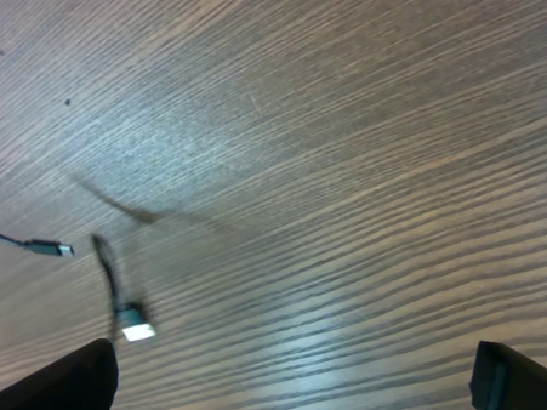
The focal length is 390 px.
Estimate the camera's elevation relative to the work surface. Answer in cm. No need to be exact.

21

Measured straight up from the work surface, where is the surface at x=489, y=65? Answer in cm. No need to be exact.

0

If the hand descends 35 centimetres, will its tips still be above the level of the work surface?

No.

